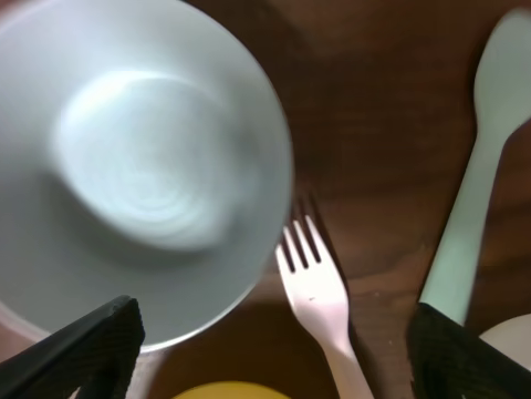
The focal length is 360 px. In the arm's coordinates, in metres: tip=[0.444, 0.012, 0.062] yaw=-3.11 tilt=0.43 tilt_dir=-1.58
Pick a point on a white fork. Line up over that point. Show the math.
White fork: at (315, 293)
Going straight down, the gripper lands at: (267, 273)
Gap right in the picture ≈ 0.022 m
Gap up in the picture ≈ -0.009 m
Picture right, in the arm's axes = (cos(yaw), sin(yaw)) = (cos(-3.11), sin(-3.11)) = (-1.000, -0.032)
Picture up, in the arm's axes = (-sin(yaw), cos(yaw)) = (0.032, -1.000)
Move = gap right × picture right + gap up × picture up = 0.022 × (-1.000, -0.032) + (-0.009) × (0.032, -1.000) = (-0.022, 0.008) m
Goal = tip + move = (0.444, 0.012) + (-0.022, 0.008) = (0.422, 0.020) m
Length of the move = √((-0.022)² + 0.008²) = 0.023 m
Already lined up (within 0.02 m)? 0.023 ≥ 0.02, so no
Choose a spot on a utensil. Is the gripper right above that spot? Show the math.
Utensil: at (514, 75)
Going straight down, the gripper lands at: (267, 273)
Gap right in the picture ≈ 0.112 m
Gap up in the picture ≈ 0.091 m
Picture right, in the arm's axes = (cos(yaw), sin(yaw)) = (cos(-3.11), sin(-3.11)) = (-1.000, -0.032)
Picture up, in the arm's axes = (-sin(yaw), cos(yaw)) = (0.032, -1.000)
Move = gap right × picture right + gap up × picture up = 0.112 × (-1.000, -0.032) + 0.091 × (0.032, -1.000) = (-0.109, -0.095) m
Goal = tip + move = (0.444, 0.012) + (-0.109, -0.095) = (0.335, -0.083) m
Length of the move = √((-0.109)² + (-0.095)²) = 0.145 m
Lined up (within 0.02 m)? 0.145 ≥ 0.02, so no
